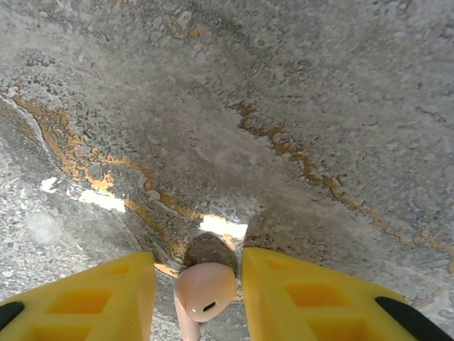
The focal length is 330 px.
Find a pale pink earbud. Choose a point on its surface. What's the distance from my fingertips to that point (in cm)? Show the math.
Where the fingertips would meet: at (198, 264), depth ≈ 9.3 cm
Pale pink earbud: at (205, 287), depth ≈ 8.7 cm
Ahead = object depth - fingertip depth = 8.7 - 9.3 = -0.6 cm
Right of the fingertips ≈ 0.2 cm
Down from the fingertips ≈ 0.4 cm
Distance = √(ahead² + right² + down²) = √((-0.6)² + 0.2² + 0.4²) = 0.7 cm
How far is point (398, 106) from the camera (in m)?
0.071
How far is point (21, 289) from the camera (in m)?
0.112
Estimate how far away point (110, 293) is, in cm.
6.9
